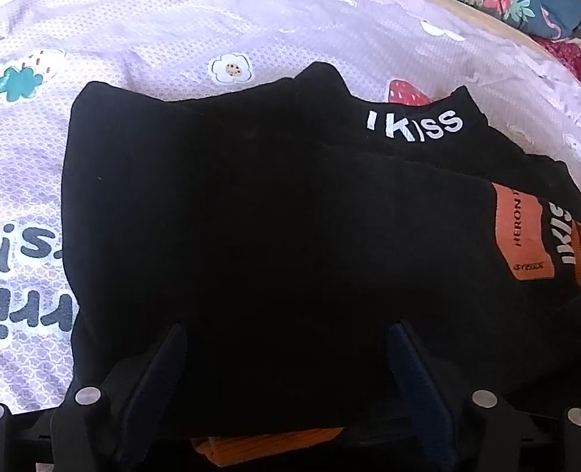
- Give the 3D distance separating the spot at pixel (568, 275) and the spot at pixel (206, 437). Answer in cm. Return JSON.
- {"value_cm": 22.4}
- Find the depth of the spot at pixel (271, 328). Answer in cm. Return JSON.
- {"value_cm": 12.4}
- Please report the distance between the lens and the spot at pixel (198, 157). Answer in cm. Return JSON.
- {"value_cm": 15.1}
- I need to know which of the spot at pixel (206, 437) and the spot at pixel (462, 42) is farther from the camera. Return JSON.
- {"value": "spot at pixel (462, 42)"}
- How far off is the spot at pixel (568, 275) from whoever took this picture? Answer in cm. Return JSON.
- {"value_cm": 17.6}
- Please report the distance between the lens and the spot at pixel (107, 21). Answer in cm. Return JSON.
- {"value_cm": 23.5}
